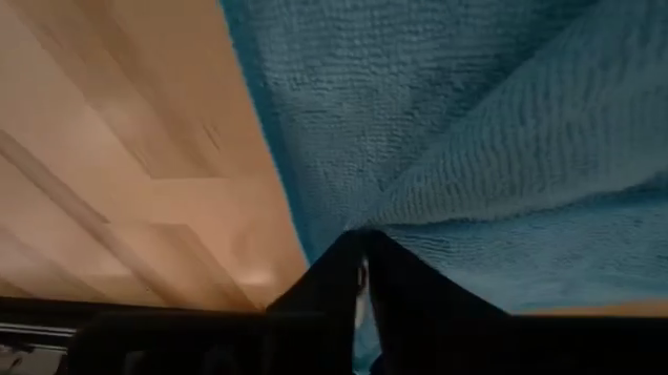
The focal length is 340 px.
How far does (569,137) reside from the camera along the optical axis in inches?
3.28

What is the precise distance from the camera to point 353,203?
0.379 feet

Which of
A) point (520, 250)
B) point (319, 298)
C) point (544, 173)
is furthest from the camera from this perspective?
point (520, 250)

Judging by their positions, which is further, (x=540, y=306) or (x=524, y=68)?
(x=540, y=306)

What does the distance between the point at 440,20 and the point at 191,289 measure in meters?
0.196

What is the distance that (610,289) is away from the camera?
0.131m

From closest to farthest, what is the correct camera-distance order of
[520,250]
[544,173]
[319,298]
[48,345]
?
[319,298]
[544,173]
[520,250]
[48,345]

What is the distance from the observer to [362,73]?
0.081 m

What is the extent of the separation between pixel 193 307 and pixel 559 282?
0.211m

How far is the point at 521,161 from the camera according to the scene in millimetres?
91

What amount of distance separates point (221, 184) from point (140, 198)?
0.131 feet

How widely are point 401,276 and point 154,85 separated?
0.082 m

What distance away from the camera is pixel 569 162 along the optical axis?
88mm

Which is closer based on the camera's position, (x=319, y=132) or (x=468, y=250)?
(x=319, y=132)

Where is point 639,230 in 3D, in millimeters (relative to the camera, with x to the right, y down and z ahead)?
(95, 13, 103)

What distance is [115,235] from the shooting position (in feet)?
0.539

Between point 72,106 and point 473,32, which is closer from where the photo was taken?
point 473,32

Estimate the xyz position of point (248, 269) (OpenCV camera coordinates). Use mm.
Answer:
(-44, 42, 173)

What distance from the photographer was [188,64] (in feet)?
0.287

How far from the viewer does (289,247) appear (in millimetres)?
150

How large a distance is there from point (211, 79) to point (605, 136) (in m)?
0.100

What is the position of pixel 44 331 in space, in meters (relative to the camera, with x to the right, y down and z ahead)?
(-0.216, 0.108, 0.253)

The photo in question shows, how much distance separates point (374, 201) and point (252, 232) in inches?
2.35
